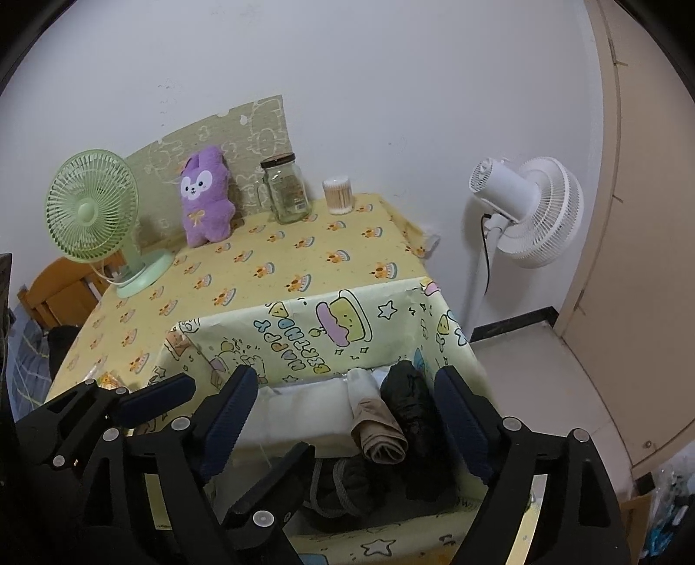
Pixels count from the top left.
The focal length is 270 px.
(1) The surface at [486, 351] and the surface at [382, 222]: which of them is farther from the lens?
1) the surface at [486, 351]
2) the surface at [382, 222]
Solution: 1
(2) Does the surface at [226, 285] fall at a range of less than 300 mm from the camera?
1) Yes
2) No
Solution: 2
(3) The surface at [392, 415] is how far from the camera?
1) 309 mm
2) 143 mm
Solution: 2
